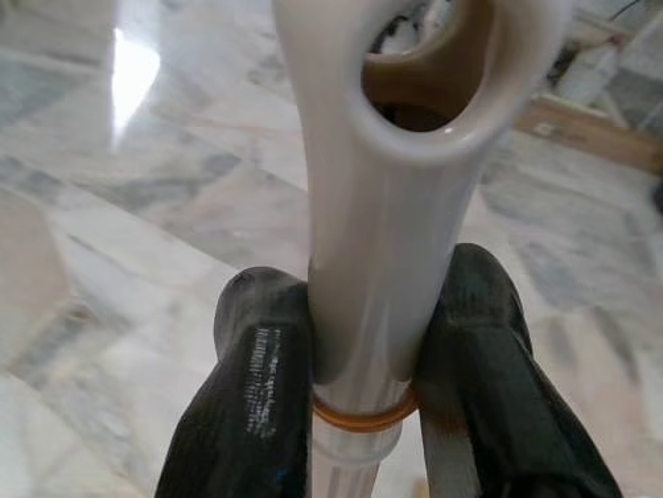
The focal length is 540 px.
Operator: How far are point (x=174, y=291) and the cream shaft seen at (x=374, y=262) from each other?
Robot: 90.7 centimetres.
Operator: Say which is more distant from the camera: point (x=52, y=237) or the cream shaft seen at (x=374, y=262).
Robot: Point (x=52, y=237).
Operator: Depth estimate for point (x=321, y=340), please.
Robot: 8.4 centimetres.
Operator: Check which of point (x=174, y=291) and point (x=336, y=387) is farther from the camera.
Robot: Point (x=174, y=291).
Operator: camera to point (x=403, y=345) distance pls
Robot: 8.6 centimetres.
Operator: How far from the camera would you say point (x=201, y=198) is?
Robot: 109.0 centimetres.
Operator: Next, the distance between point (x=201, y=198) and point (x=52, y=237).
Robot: 28.8 centimetres.
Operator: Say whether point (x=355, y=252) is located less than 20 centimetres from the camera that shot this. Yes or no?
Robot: Yes.
